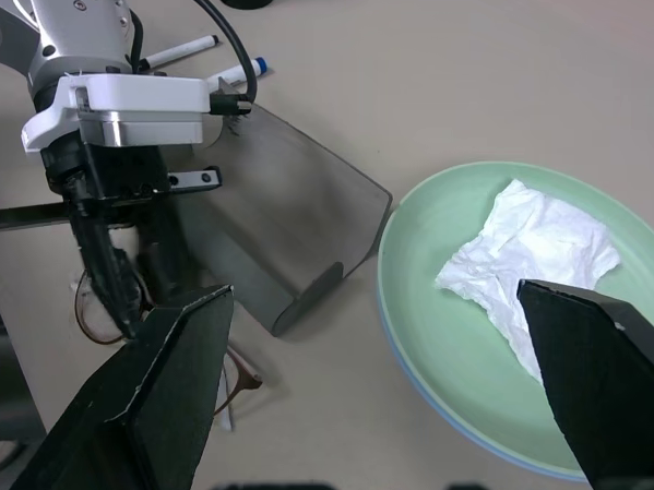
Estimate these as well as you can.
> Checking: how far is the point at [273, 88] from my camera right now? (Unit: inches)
Somewhere near 13.6 inches.
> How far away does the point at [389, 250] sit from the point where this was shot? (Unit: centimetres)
The point at [389, 250] sits about 24.8 centimetres away.
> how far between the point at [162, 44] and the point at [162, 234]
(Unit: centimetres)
About 21.3 centimetres apart.
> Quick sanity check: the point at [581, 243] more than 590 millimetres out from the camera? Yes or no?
No
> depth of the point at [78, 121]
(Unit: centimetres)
Roughly 17.7 centimetres.
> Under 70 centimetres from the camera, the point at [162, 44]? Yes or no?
Yes
